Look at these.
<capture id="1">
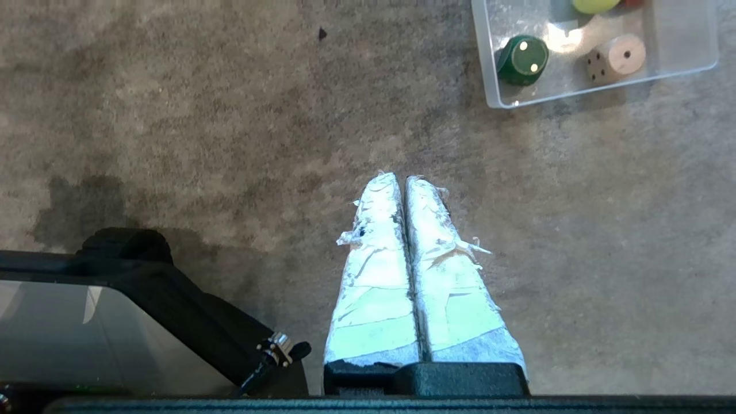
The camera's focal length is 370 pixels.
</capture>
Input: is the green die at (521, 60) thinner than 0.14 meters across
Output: yes
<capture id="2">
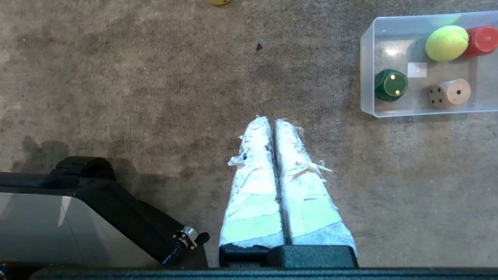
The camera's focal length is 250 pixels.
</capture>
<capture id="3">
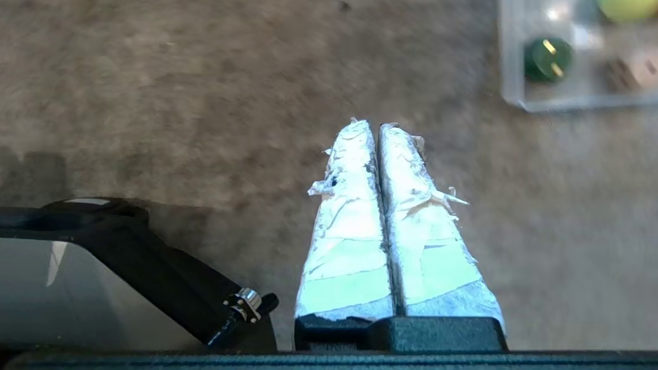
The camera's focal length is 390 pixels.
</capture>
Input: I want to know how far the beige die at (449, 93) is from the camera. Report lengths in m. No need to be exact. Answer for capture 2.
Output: Approximately 0.48 meters.
